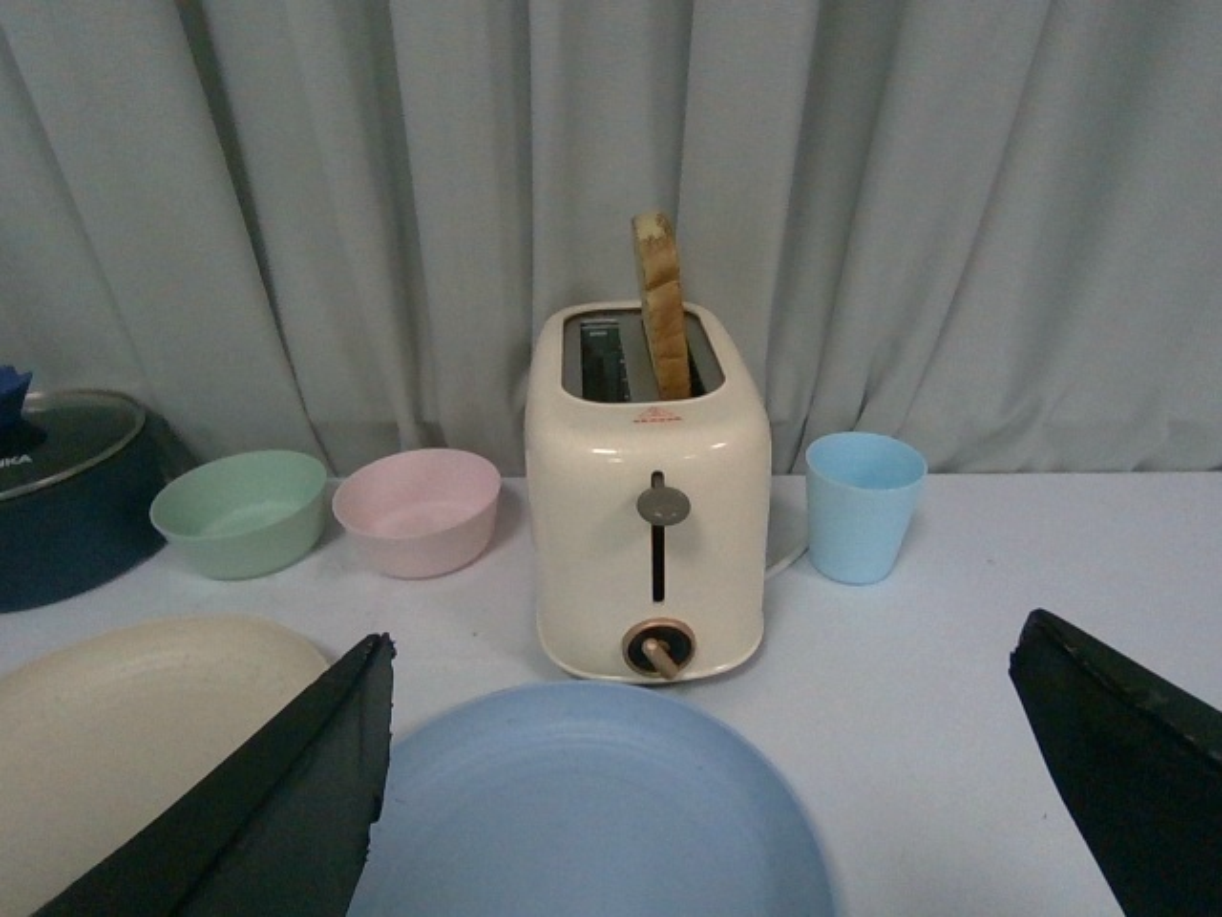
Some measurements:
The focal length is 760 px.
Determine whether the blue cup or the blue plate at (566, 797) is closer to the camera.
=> the blue plate
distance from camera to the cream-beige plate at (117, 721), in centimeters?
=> roughly 41.8 cm
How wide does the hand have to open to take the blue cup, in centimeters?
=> roughly 6.5 cm
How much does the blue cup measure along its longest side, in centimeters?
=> roughly 10.2 cm
